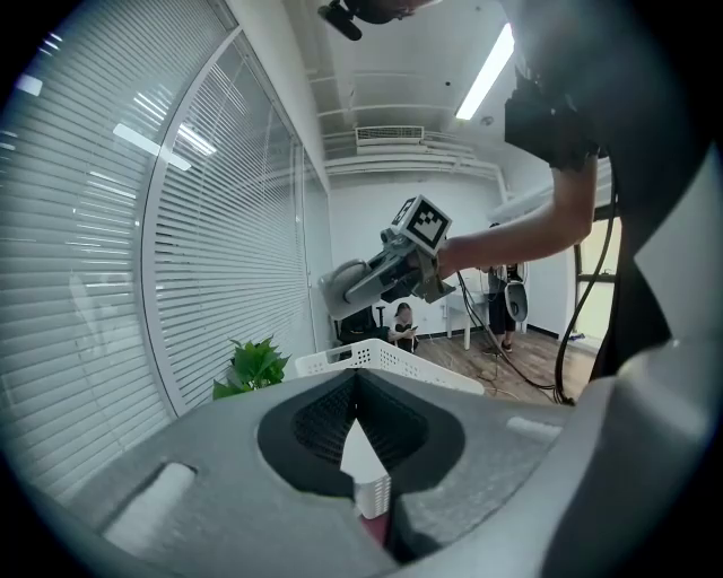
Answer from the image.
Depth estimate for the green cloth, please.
No green cloth in view.
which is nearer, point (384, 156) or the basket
The basket.
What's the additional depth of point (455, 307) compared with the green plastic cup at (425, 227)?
Can't see any green plastic cup.
